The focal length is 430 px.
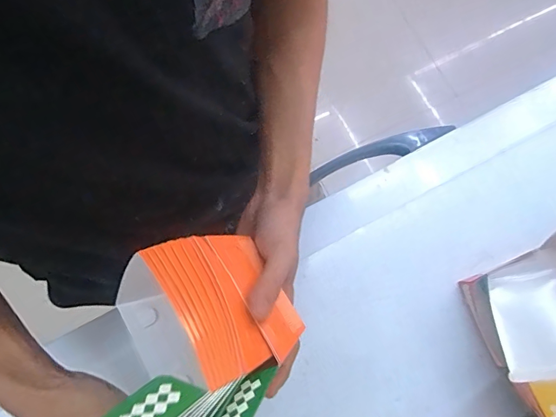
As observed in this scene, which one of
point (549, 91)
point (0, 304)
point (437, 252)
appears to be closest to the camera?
point (0, 304)

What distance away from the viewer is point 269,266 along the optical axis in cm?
33.3

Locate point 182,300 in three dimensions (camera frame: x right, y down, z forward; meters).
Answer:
(-0.063, 0.062, 0.292)

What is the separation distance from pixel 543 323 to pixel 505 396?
9.4 cm

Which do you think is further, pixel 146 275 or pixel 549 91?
pixel 549 91

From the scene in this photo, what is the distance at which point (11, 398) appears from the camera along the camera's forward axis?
1.134 ft

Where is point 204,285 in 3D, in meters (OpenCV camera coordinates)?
(-0.051, 0.054, 0.305)

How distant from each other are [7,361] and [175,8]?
1.029 feet

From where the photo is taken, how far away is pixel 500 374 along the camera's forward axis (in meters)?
0.480

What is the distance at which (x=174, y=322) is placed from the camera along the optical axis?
0.386m

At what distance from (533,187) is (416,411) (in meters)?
0.333

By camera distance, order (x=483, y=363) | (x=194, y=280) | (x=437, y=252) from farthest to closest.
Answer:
(x=437, y=252) > (x=483, y=363) > (x=194, y=280)

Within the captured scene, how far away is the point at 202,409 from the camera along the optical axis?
26.4 cm

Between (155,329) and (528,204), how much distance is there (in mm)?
487

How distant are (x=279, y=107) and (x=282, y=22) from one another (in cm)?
7.4

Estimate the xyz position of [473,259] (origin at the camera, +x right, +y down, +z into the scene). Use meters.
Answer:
(0.254, 0.067, 0.534)

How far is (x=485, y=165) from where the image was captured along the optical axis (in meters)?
0.573

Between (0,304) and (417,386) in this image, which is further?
(417,386)

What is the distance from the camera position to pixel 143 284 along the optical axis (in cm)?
38.6

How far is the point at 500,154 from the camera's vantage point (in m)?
0.570

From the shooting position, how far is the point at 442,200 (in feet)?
1.844

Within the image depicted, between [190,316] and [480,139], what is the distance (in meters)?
0.491

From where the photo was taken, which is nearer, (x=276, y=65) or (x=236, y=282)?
(x=236, y=282)
